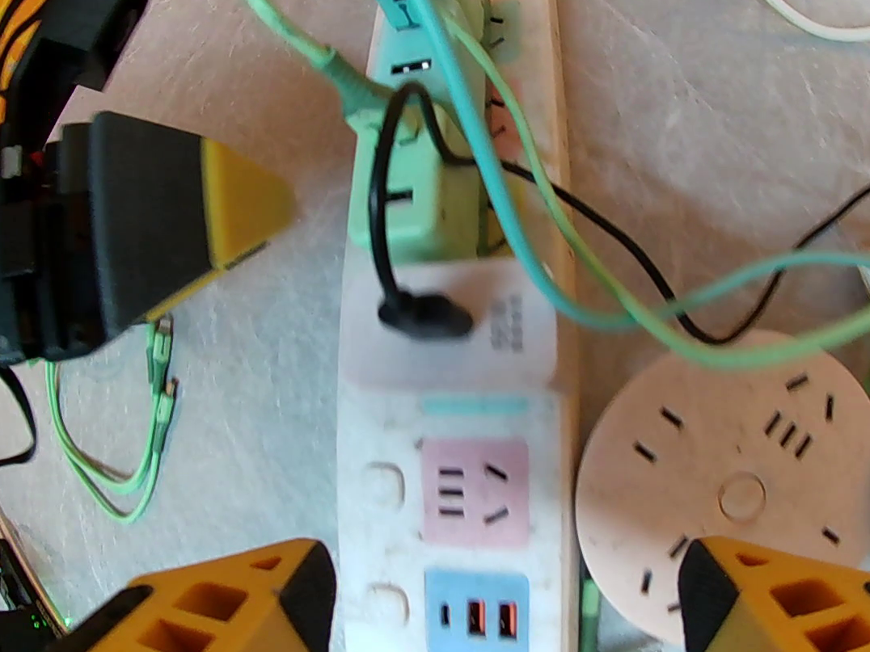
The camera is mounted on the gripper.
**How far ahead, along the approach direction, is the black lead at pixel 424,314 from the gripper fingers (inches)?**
2.9 inches

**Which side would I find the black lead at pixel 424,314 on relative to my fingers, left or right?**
left

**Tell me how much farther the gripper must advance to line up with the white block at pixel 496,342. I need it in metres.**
0.078 metres

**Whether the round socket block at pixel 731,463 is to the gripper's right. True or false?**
true

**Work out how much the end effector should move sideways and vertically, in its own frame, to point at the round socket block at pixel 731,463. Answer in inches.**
2.7 inches right, 1.0 inches down

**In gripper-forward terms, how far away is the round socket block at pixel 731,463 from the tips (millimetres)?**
42 millimetres

